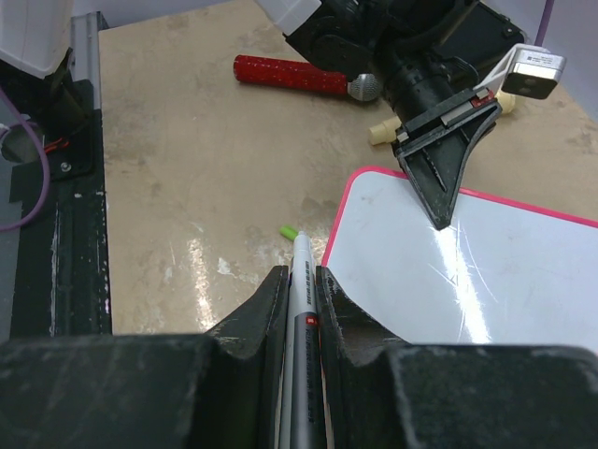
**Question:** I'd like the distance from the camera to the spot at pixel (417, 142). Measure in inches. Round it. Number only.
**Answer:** 13

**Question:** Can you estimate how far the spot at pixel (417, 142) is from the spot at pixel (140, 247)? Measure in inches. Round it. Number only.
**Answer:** 14

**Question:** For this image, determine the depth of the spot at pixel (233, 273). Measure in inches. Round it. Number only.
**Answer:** 18

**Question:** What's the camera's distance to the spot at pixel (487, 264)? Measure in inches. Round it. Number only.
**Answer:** 13

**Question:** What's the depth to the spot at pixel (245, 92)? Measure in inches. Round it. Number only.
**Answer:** 23

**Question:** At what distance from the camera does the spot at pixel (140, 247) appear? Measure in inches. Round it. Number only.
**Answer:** 18

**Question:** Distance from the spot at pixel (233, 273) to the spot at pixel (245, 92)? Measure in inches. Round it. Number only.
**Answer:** 12

